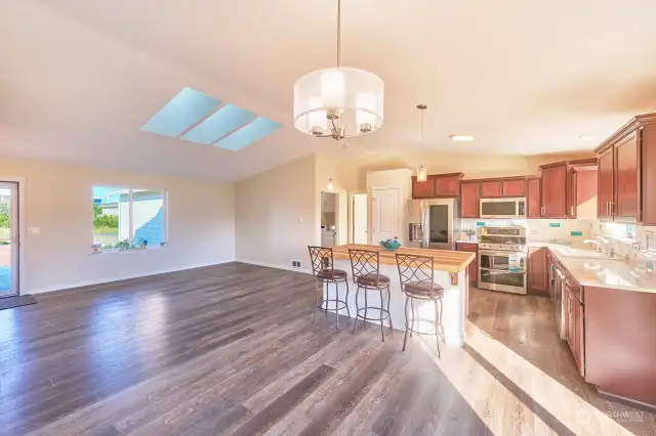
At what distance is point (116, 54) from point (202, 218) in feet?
16.9

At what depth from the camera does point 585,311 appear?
233 cm

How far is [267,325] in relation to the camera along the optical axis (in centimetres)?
370

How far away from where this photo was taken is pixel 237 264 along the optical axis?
7949 mm

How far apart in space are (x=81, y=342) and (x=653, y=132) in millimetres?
5494

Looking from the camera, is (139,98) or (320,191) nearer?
(139,98)

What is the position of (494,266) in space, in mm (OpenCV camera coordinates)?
(2872, 840, 5191)

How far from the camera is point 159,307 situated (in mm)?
4395

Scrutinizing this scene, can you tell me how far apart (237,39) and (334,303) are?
3.28m

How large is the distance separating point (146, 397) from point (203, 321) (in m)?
1.58

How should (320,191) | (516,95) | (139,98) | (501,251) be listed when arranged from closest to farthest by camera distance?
(516,95) → (139,98) → (501,251) → (320,191)

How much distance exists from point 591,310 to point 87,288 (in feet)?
23.4

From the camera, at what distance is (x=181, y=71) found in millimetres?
3256

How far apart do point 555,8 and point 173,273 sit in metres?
7.36

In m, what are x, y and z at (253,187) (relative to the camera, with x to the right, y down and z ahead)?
(-1.96, -0.80, 7.95)

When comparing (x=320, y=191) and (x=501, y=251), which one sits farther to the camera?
(x=320, y=191)

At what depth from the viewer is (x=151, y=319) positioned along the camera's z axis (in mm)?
3893

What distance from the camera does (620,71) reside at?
2.26 meters

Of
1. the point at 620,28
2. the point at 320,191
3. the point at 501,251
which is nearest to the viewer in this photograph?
the point at 620,28

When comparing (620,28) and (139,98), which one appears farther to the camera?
(139,98)

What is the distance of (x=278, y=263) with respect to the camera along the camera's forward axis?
7.45m

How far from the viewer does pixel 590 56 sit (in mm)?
2135

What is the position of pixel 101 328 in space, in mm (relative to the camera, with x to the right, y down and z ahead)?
(-2705, 1319, 3604)
